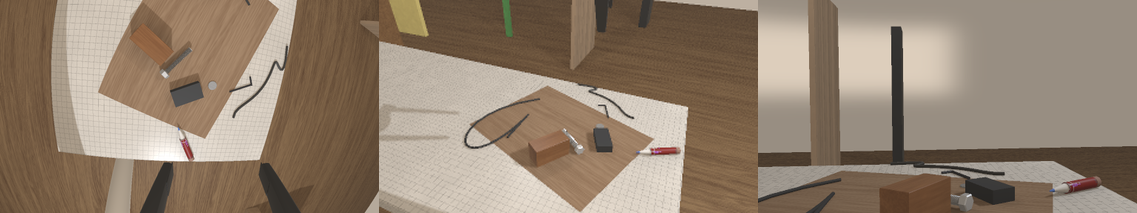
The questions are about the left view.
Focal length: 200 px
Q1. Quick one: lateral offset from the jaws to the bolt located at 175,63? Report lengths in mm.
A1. Roughly 73 millimetres left.

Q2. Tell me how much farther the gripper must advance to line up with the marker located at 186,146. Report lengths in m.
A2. Looks like 0.278 metres.

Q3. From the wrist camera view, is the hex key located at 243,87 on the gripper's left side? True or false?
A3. false

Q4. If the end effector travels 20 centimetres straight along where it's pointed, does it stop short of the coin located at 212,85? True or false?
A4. true

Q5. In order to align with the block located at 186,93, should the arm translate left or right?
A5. The block located at 186,93? left.

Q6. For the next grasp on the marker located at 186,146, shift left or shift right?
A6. I'd say left.

